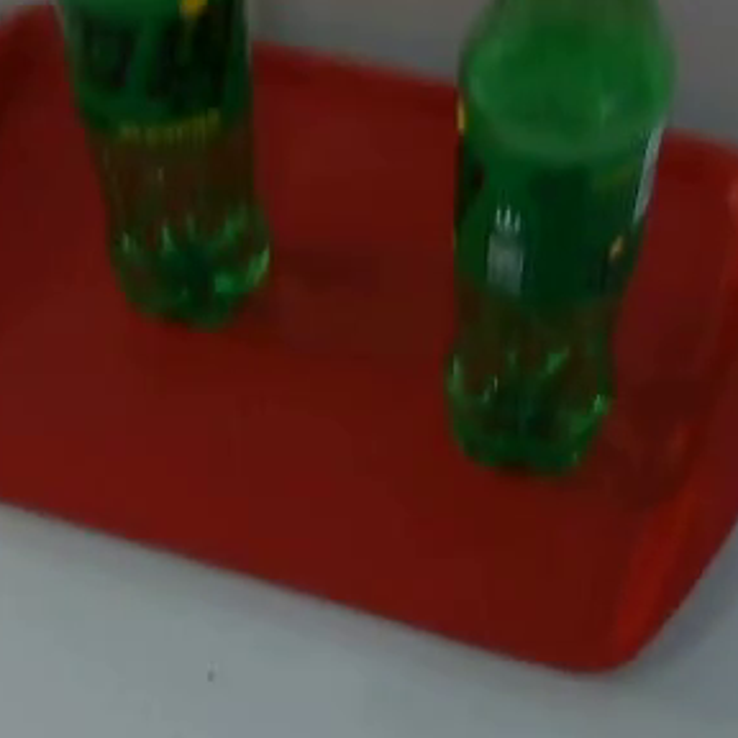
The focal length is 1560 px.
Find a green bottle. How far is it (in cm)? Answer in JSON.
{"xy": [567, 62], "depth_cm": 43.6}
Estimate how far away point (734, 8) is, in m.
0.613
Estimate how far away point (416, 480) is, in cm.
57.9
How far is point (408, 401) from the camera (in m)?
0.600
